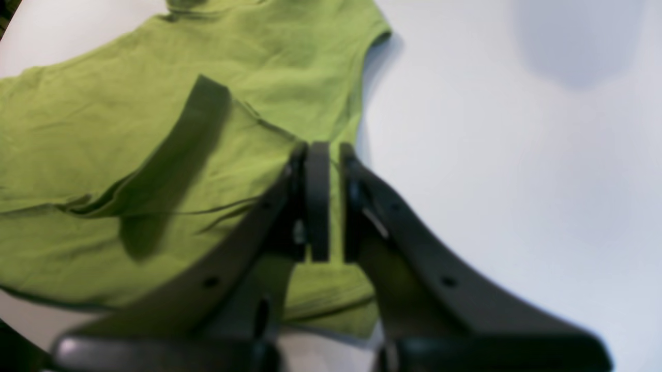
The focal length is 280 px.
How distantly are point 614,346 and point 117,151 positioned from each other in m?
0.392

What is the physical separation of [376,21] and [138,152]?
0.809 ft

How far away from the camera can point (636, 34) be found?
0.162 meters

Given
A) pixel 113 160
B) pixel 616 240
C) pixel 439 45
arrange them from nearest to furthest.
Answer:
pixel 616 240 < pixel 439 45 < pixel 113 160

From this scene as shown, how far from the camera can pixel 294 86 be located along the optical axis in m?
0.221

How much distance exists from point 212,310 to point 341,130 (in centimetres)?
17.2

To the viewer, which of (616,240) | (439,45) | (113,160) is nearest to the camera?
(616,240)

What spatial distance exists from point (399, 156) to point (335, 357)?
13.1cm

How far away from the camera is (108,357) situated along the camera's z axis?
0.038 meters

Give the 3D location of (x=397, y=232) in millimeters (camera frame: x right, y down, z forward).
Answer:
(17, 12, 71)

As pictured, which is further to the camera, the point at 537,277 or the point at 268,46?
the point at 268,46

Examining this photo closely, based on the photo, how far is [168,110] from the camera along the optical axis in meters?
0.279

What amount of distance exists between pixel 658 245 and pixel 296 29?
0.909ft

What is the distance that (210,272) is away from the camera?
0.201 ft

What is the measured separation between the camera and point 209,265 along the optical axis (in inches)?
2.50

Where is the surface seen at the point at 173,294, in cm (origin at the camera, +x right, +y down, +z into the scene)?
(-3.1, 2.1, 5.5)

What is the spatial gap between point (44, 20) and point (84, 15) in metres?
0.099

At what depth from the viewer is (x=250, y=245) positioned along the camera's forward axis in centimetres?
7.0

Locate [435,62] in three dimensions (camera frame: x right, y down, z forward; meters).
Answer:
(0.072, -0.086, 0.196)

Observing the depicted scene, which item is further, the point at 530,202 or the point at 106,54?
the point at 106,54

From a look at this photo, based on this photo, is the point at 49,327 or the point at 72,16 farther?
the point at 72,16

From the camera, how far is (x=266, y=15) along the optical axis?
260 mm

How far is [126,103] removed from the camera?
29.9 cm
